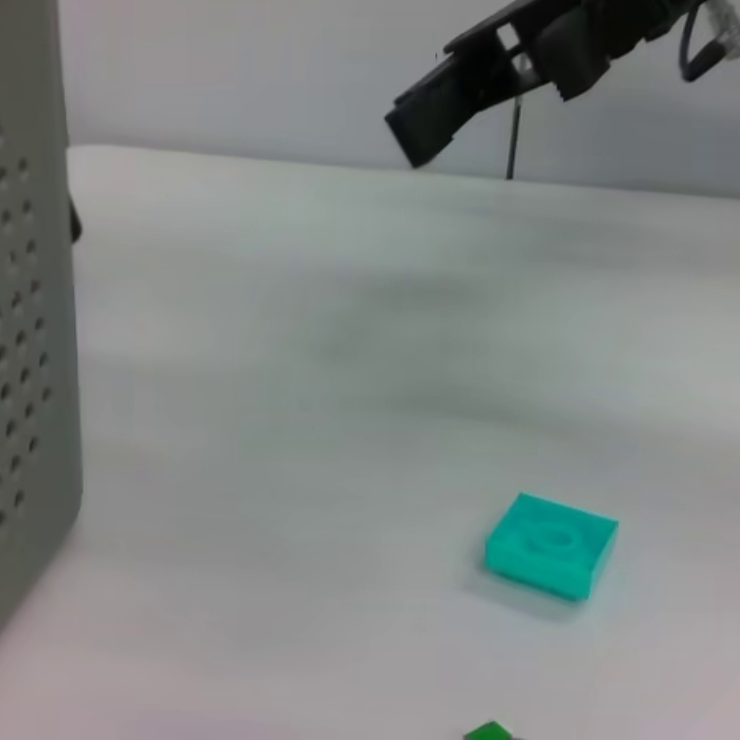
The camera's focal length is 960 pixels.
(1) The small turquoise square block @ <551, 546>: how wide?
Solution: 1.2 inches
